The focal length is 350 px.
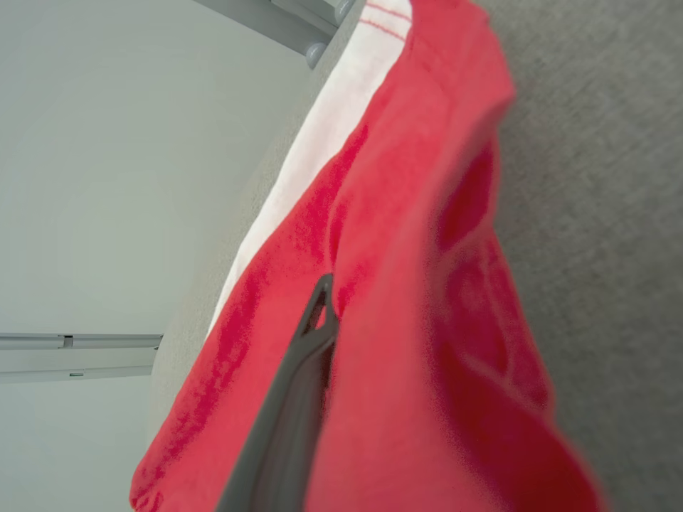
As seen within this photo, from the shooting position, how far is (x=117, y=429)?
978 mm

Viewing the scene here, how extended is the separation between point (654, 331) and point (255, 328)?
12.9 cm

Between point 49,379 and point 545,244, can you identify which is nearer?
point 545,244

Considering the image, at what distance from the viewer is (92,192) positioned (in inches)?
24.38

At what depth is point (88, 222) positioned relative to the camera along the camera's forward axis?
2.233 ft

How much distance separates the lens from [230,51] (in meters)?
0.476

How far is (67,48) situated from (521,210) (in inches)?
22.40

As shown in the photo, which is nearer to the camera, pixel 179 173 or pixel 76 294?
pixel 179 173

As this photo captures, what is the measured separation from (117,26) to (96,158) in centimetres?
23.4

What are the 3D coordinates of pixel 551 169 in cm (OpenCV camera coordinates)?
(5.0, -2.1, 8.5)

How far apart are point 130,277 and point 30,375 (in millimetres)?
424

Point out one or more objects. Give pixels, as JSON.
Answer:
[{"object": "cloth", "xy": [388, 370]}]

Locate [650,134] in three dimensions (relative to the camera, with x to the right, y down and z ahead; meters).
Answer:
(0.062, -0.025, 0.070)

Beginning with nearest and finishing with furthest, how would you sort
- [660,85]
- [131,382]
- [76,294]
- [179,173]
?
[660,85] → [179,173] → [76,294] → [131,382]

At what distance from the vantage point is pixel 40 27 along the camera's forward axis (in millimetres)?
390

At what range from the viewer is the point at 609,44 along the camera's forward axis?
0.078 meters

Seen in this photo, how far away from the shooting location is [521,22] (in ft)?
0.317

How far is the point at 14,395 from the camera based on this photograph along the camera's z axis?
0.877 metres
